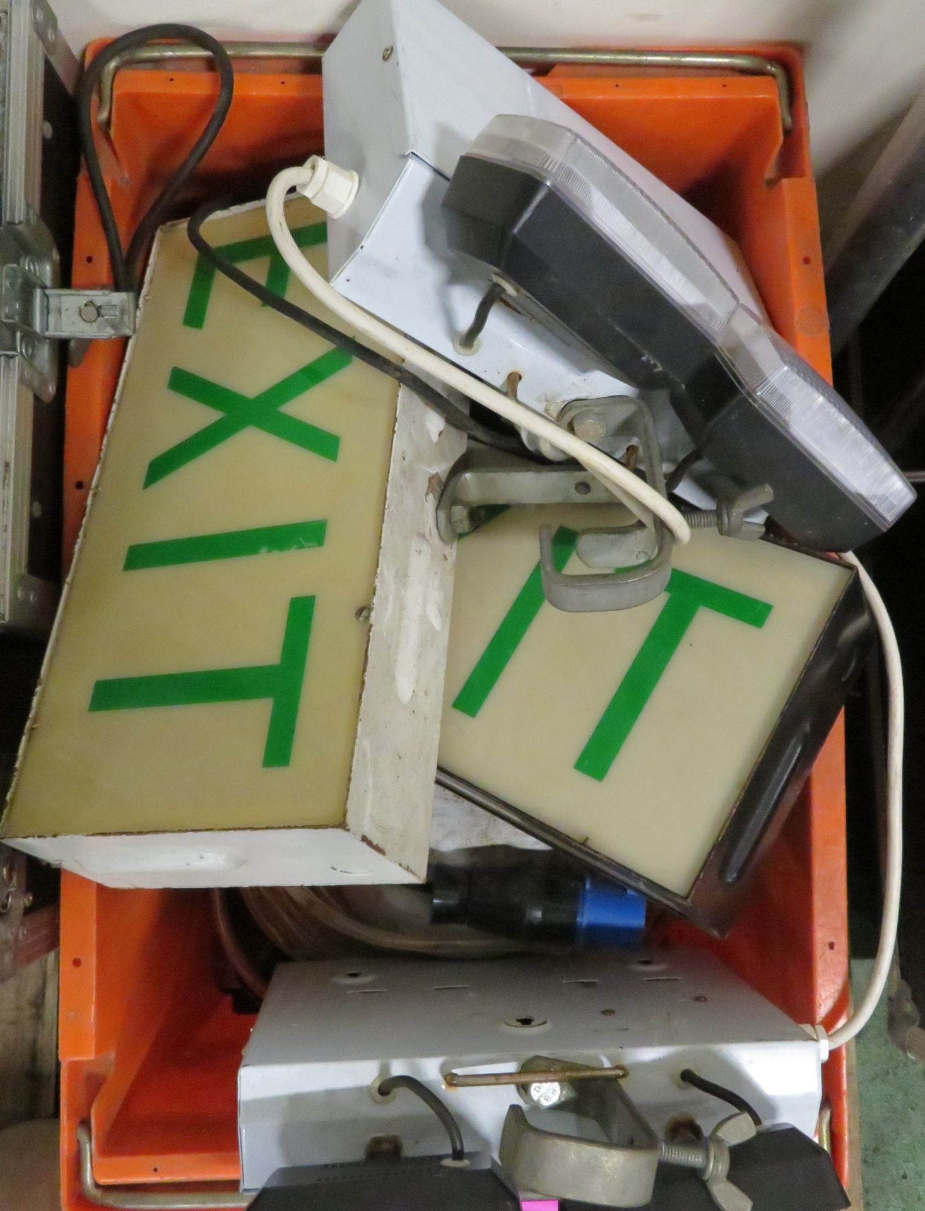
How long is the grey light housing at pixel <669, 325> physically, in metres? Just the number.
0.278

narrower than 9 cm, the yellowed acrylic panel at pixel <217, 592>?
Nope

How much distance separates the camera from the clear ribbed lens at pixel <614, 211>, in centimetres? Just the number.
52.0

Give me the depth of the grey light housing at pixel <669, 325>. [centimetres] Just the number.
54.2

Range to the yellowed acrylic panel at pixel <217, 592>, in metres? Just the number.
0.587

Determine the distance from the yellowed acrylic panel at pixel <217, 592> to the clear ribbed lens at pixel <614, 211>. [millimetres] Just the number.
277

